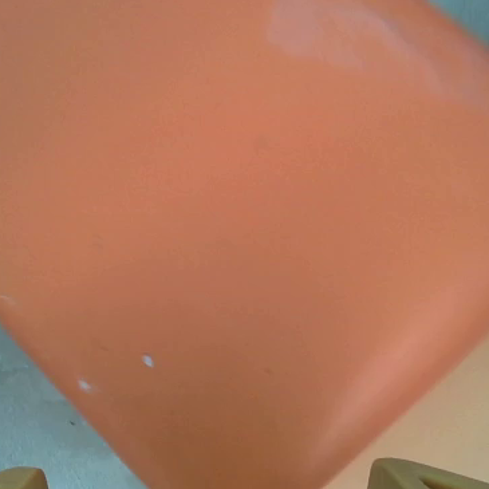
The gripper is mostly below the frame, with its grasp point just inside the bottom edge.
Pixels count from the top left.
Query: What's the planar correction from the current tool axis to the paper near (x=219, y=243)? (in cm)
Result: Right: 0.4 centimeters, then up: 2.4 centimeters.
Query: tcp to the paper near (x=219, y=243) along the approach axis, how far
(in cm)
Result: About 6.0 centimeters.
